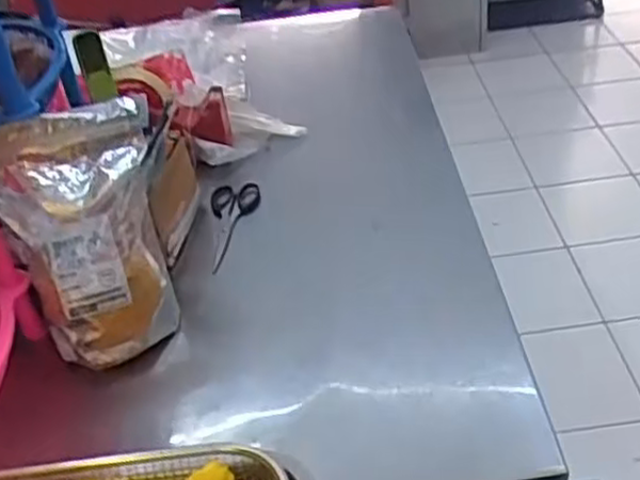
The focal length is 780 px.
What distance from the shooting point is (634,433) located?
1603mm

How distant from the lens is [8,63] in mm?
712

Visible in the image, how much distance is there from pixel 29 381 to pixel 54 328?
169mm

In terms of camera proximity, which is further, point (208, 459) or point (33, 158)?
point (33, 158)

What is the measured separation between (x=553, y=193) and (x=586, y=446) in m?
0.842

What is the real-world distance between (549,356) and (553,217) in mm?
472

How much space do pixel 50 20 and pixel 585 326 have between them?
4.643 feet

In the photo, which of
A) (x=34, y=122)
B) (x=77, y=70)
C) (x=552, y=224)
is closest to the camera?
(x=34, y=122)

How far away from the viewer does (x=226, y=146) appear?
3.258ft

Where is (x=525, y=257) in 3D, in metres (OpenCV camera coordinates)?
(0.540, 0.046, 2.020)

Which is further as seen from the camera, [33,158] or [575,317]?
[575,317]

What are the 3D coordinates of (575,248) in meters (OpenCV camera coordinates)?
(0.683, 0.021, 2.047)

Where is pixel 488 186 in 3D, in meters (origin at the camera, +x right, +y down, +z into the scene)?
(0.484, -0.155, 2.217)

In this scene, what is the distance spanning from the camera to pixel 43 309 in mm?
757

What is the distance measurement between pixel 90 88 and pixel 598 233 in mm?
1557

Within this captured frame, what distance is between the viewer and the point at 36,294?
2.489 feet

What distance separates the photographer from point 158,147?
816 mm

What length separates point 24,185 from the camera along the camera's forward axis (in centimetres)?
72.8

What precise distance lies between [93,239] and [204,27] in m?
0.628

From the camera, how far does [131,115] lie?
0.721m

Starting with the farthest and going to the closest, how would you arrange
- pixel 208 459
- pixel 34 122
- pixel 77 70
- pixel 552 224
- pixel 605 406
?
1. pixel 552 224
2. pixel 605 406
3. pixel 77 70
4. pixel 34 122
5. pixel 208 459

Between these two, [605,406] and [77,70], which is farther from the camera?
[605,406]

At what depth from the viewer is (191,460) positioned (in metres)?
0.559
